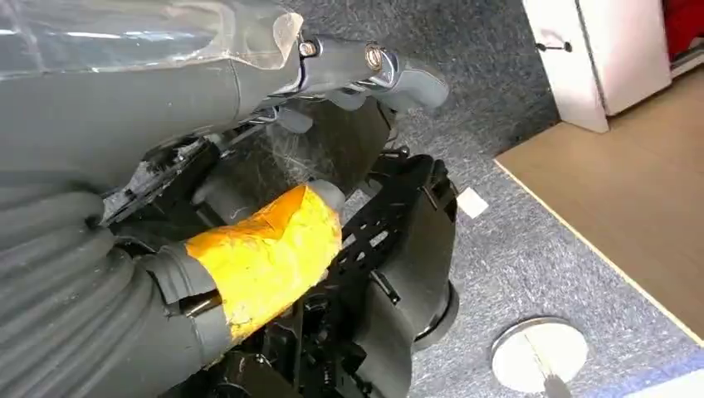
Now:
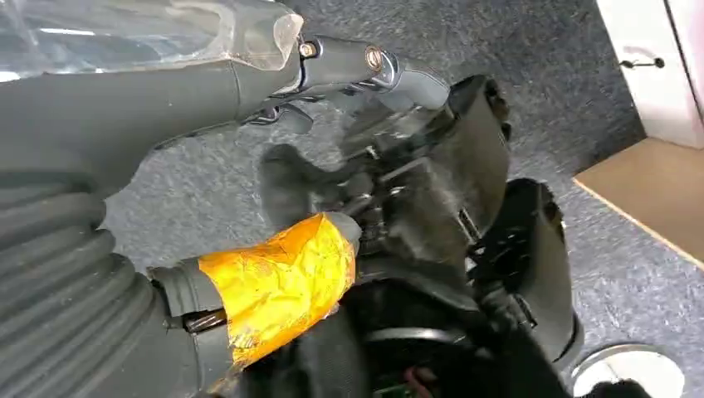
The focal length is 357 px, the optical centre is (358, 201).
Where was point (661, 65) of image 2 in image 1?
[569, 49]
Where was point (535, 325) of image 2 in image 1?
[397, 300]
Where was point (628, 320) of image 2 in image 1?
[543, 295]
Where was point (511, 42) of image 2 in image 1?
[435, 18]
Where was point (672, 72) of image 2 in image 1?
[578, 57]
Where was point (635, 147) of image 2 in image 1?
[550, 130]
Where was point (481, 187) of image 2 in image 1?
[338, 156]
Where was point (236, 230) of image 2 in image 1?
hidden
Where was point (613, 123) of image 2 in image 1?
[531, 106]
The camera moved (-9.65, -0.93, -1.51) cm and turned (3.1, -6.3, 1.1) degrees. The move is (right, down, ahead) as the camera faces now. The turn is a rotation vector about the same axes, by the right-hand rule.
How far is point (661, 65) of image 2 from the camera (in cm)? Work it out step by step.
Match in image 1: (569, 49)
Lens distortion: small
Without the rotation = (569, 49) rotated by (-3.1, 6.3, -1.1) degrees = (617, 56)
Parallax in x = 617 - 661 = -44 px
Pixels from centre = 617 - 358 = 259 px
Depth = (focal length * move right - pixels from centre * move ahead) / parallax = (357 * (-9.65) - 259 * (-1.51)) / (-44) = (-3445.05 - (-391.09)) / (-44) = -3053.96 / (-44) = 69.4 cm
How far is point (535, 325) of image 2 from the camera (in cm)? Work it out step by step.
Match in image 1: (397, 300)
Lens distortion: small
Without the rotation = (397, 300) rotated by (-3.1, 6.3, -1.1) degrees = (441, 322)
Parallax in x = 441 - 535 = -94 px
Pixels from centre = 441 - 358 = 83 px
Depth = (focal length * move right - pixels from centre * move ahead) / parallax = (357 * (-9.65) - 83 * (-1.51)) / (-94) = (-3445.05 - (-125.33)) / (-94) = -3319.72 / (-94) = 35.3 cm
